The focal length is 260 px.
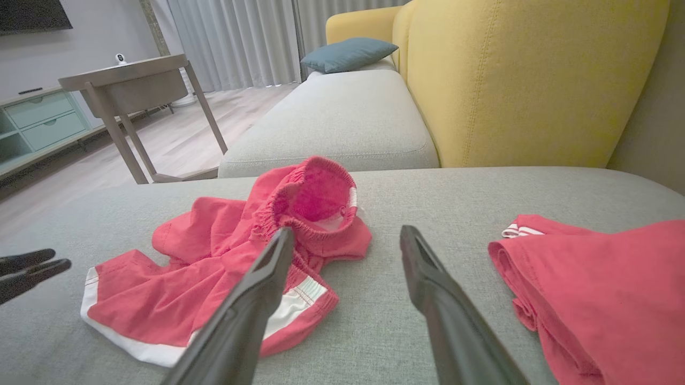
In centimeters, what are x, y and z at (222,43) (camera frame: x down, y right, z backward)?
(-222.1, -157.5, -336.7)

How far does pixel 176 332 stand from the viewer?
213 millimetres

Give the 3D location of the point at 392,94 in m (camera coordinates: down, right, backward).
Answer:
(-0.423, 0.174, -0.933)

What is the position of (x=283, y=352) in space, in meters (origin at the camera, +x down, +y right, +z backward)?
(0.107, -0.046, -0.201)

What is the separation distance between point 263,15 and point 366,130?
348.7 cm

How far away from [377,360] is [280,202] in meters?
0.142

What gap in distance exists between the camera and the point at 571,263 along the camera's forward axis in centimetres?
19.7

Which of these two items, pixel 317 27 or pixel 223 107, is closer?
pixel 223 107

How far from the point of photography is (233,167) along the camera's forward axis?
652 mm

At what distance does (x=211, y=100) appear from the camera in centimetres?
319.6

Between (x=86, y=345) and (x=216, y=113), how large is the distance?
2.818m

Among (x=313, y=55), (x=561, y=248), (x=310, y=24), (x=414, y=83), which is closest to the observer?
(x=561, y=248)

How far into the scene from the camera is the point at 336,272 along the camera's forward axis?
253 millimetres

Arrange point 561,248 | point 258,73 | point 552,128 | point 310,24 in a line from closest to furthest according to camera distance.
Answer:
point 561,248 → point 552,128 → point 310,24 → point 258,73

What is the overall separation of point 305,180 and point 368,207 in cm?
12.3

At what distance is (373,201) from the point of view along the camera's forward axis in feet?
1.144

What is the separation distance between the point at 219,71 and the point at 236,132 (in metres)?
2.251

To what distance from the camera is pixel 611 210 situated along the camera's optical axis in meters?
0.297

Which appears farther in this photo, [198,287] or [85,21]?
[85,21]

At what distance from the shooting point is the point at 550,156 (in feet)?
1.612

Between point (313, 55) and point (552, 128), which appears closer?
point (552, 128)

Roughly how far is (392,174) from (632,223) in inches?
11.53

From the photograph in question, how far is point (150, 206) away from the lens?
0.419 m
